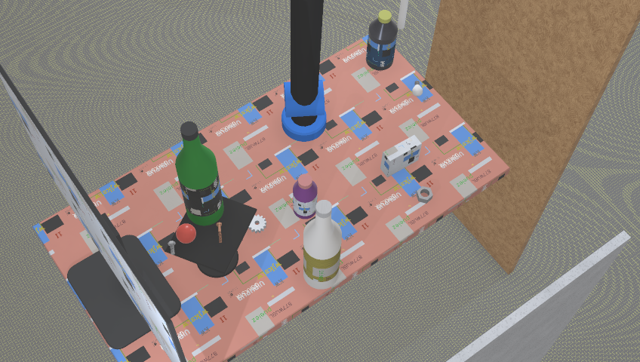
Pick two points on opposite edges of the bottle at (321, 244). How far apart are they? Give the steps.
Actual size ≈ 7.2 cm
Edge pixels: (303, 244), (340, 244)
Size in the image = 340 − 303 = 37 px
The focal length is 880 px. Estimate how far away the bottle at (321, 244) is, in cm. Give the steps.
Depth = focal length × actual size / size in the image = 880 × 7.2 / 37 = 171.2 cm
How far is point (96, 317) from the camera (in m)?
1.826
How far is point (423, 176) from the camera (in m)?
2.018
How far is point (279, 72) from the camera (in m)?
3.259
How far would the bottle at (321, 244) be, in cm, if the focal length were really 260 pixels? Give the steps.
Depth = focal length × actual size / size in the image = 260 × 7.2 / 37 = 50.6 cm
